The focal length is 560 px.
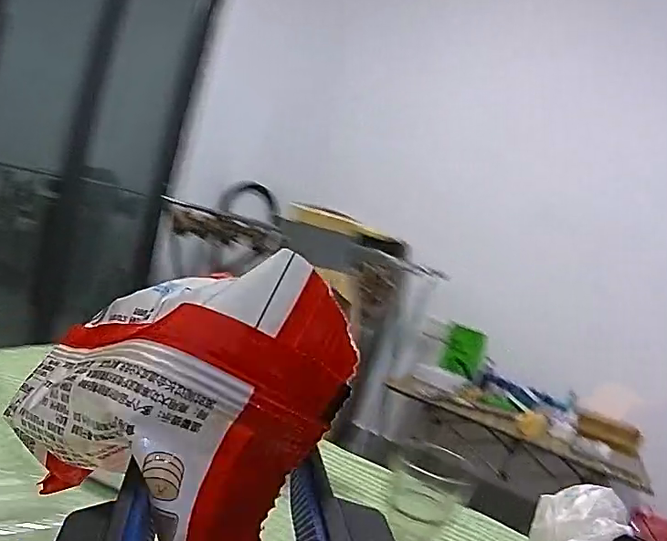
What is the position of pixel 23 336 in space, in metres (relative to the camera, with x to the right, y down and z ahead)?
(-1.411, 0.287, 2.287)

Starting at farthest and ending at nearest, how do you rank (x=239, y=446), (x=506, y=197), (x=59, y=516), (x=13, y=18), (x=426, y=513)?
(x=506, y=197), (x=13, y=18), (x=426, y=513), (x=59, y=516), (x=239, y=446)

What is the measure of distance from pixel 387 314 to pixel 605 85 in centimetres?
152.5

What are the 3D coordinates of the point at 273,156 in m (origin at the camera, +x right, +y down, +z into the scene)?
(-0.314, -0.627, 3.037)

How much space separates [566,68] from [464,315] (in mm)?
1296

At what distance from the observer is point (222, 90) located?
2906 millimetres

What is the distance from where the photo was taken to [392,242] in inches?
103.87

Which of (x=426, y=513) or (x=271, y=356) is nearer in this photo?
(x=271, y=356)

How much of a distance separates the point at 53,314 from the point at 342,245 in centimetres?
220.7

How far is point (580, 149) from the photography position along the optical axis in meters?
2.400

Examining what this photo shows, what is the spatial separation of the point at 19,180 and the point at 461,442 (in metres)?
2.276

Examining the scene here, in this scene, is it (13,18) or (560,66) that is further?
(560,66)

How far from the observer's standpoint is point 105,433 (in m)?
0.103

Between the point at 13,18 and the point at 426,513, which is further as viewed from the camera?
the point at 13,18

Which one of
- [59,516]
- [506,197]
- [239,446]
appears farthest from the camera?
[506,197]

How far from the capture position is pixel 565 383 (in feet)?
7.775

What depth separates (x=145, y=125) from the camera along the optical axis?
8.554 ft

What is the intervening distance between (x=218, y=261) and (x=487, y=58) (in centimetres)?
179.6

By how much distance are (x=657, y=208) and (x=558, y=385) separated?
92.1cm

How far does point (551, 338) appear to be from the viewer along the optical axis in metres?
2.411

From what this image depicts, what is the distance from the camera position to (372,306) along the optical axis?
2.391m

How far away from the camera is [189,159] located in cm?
285.4

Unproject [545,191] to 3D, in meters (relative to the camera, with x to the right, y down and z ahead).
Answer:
(0.985, -0.374, 2.461)
